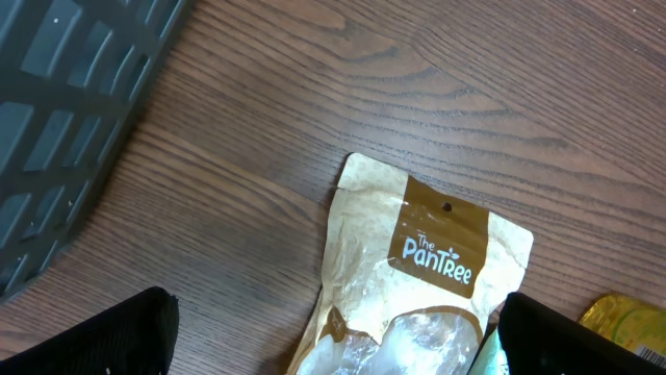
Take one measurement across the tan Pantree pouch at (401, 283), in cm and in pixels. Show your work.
Real size: about 12.3 cm
Edge pixels: (323, 263), (493, 308)
Size in pixels = sqrt((493 - 323)^2 + (308 - 263)^2) = 176 px
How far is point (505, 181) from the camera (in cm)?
24.9
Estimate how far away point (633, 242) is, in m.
0.263
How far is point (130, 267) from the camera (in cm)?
22.9
